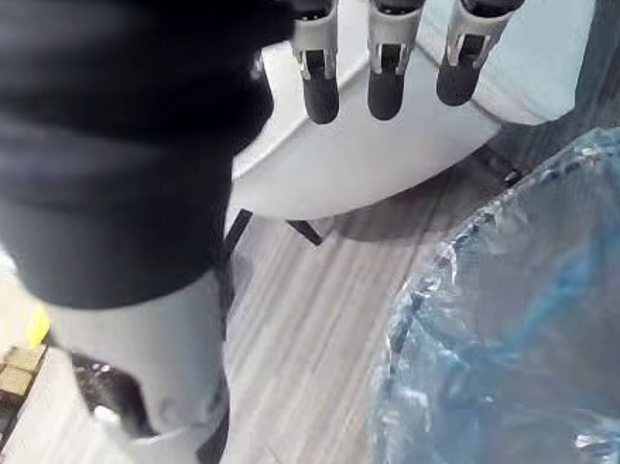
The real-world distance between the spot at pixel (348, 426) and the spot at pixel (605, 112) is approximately 594 mm.
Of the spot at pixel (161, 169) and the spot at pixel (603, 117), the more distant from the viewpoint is the spot at pixel (603, 117).
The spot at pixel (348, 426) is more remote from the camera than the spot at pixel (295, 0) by 582 mm.
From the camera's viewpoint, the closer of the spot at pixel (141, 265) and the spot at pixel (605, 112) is the spot at pixel (141, 265).
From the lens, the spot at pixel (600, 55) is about 578 mm away.
